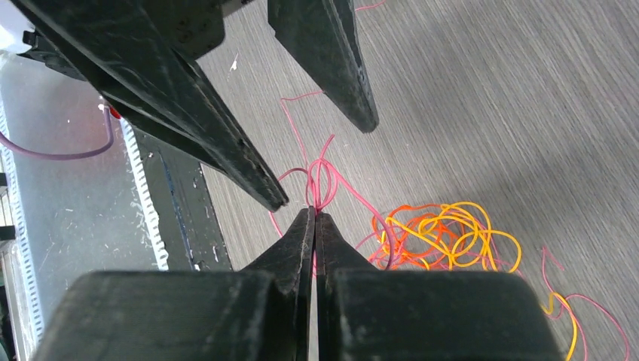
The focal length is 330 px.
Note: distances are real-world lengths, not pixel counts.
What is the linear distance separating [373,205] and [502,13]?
0.667ft

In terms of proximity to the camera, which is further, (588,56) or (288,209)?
(288,209)

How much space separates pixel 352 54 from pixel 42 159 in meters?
0.719

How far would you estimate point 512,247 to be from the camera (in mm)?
270

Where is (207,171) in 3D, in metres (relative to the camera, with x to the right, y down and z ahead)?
(-0.148, -0.014, 0.424)

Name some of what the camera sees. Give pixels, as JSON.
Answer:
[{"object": "red strand", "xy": [319, 177]}]

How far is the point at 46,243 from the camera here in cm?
59.5

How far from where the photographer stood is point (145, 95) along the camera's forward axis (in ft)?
0.314

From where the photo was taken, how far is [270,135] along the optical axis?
382 millimetres

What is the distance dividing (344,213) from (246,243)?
0.133 metres

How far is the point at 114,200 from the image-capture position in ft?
1.662

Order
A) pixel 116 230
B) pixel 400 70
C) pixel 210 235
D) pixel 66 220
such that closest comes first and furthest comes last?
pixel 400 70 < pixel 210 235 < pixel 116 230 < pixel 66 220

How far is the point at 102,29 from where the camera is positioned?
8.2 centimetres

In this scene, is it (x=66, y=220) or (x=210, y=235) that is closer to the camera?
(x=210, y=235)

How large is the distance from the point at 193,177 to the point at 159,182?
0.064 metres

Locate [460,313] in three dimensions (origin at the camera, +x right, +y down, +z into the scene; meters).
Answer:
(0.014, 0.013, 0.032)

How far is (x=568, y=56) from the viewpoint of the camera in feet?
0.839

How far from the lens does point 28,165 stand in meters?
0.633
